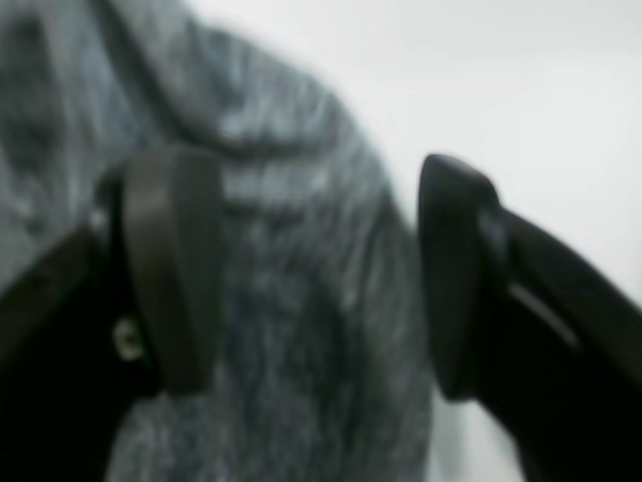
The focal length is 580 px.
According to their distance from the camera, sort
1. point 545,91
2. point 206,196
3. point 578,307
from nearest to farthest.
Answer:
1. point 578,307
2. point 206,196
3. point 545,91

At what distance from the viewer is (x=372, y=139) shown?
5.45 inches

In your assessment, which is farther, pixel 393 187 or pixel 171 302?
pixel 393 187

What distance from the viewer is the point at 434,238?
100 millimetres

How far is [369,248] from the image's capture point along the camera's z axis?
0.119 meters

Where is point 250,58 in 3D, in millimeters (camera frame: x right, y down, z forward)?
(-15, -40, 127)

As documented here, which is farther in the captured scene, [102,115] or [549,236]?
[102,115]

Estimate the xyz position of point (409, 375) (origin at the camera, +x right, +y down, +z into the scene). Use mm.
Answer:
(18, 27, 116)

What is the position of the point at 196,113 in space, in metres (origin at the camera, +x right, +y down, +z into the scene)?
(-0.026, -0.027, 0.123)

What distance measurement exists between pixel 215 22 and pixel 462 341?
10.1cm

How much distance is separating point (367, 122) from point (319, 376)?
61 mm

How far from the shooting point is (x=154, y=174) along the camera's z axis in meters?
0.084

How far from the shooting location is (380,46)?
14.3cm

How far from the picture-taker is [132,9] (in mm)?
125

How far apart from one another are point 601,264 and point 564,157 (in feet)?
0.086

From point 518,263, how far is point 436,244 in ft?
0.065

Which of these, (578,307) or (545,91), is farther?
(545,91)

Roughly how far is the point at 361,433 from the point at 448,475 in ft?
0.070

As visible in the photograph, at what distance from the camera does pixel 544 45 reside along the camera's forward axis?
141 millimetres

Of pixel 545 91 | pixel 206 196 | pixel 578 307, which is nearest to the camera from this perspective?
pixel 578 307

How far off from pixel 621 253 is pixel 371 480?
76mm

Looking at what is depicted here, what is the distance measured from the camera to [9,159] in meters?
0.128

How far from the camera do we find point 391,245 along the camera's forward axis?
4.70 inches
